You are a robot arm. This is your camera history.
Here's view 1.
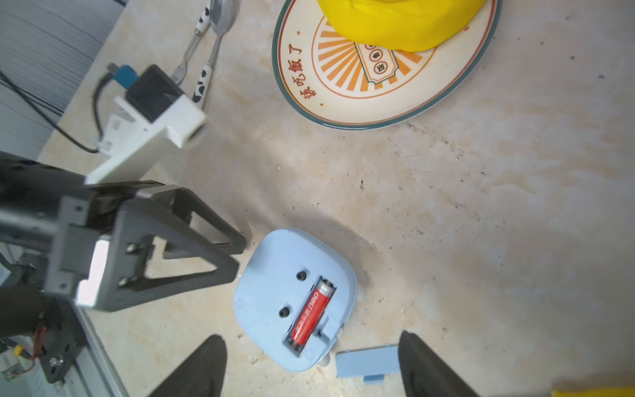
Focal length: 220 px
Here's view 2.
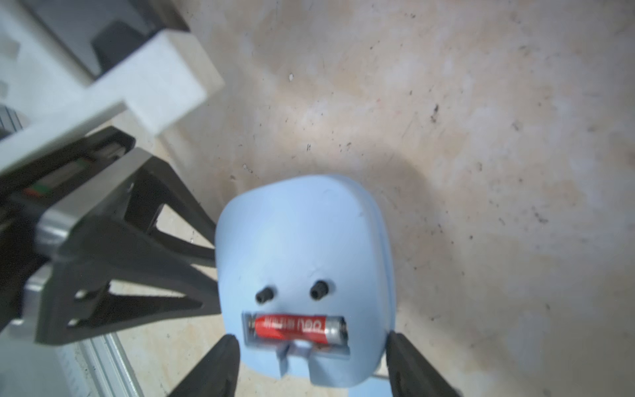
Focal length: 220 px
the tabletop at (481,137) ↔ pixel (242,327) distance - 14.3 cm
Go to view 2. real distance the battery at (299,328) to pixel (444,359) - 7.7 cm
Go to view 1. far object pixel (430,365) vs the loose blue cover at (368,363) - The loose blue cover at (368,363)
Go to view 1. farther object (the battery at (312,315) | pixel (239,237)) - Pixel (239,237)
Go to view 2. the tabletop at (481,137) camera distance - 10.4 cm
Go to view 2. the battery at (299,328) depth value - 9.8 cm
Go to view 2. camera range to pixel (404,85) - 11.7 cm
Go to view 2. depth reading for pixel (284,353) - 10.1 cm
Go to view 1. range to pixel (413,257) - 18.4 cm
